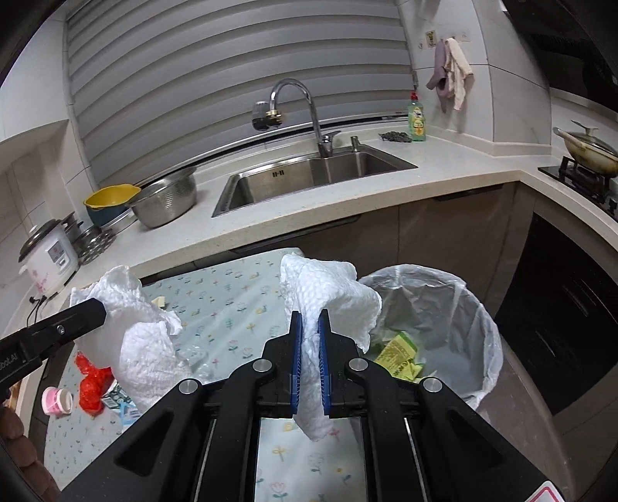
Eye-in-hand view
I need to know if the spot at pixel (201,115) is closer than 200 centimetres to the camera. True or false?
True.
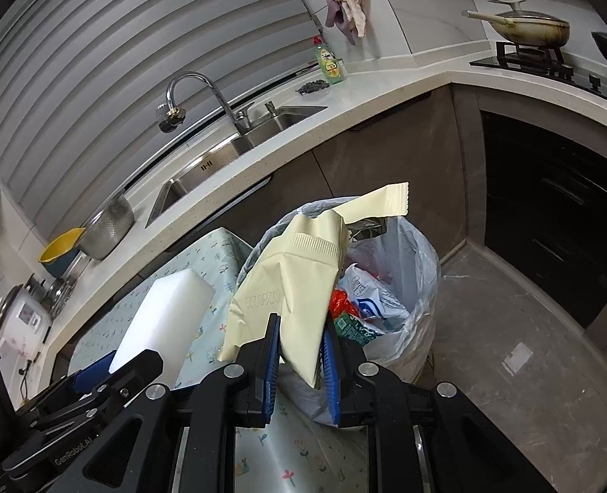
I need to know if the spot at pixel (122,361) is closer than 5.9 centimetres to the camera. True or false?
False.
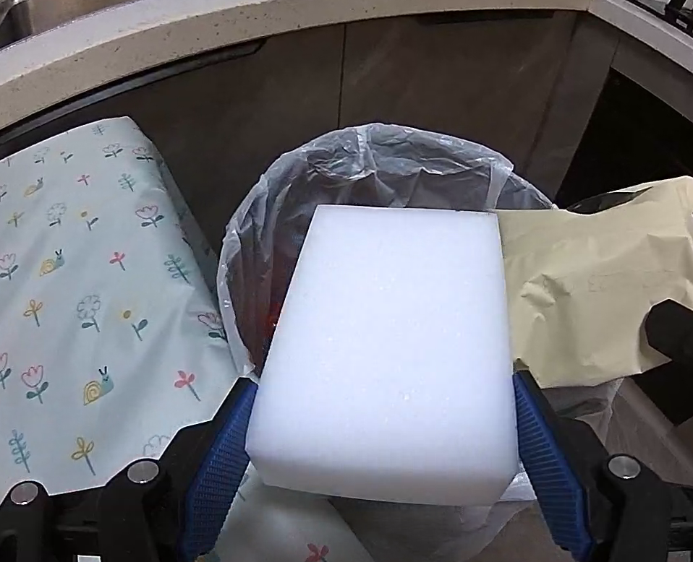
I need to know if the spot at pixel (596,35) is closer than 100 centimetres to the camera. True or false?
True.
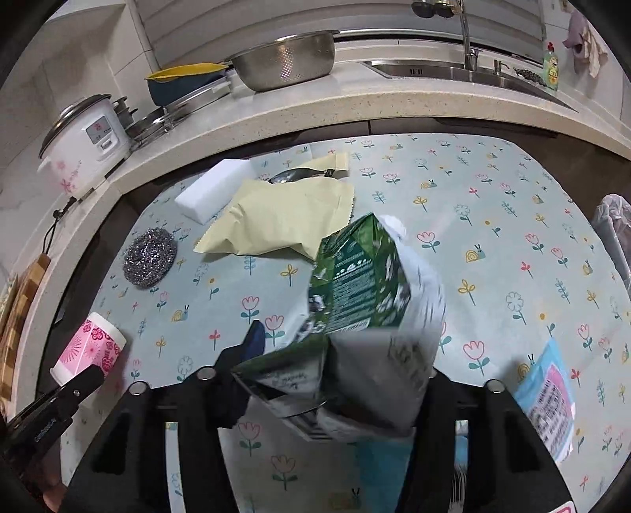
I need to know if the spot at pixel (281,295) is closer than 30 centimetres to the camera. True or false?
True.
